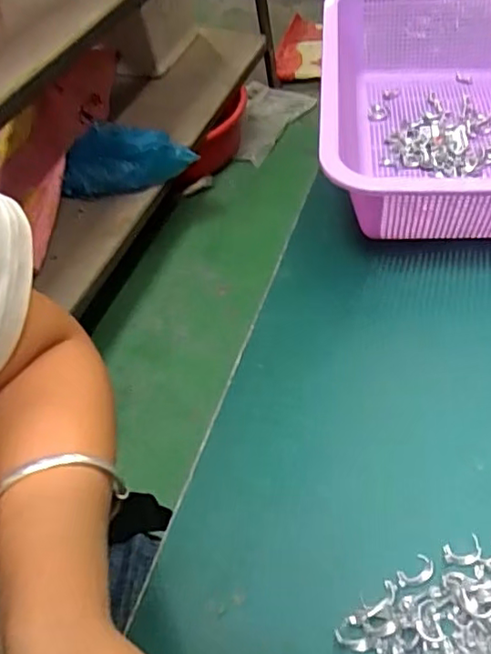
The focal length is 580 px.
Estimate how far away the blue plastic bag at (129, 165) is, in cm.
124.8
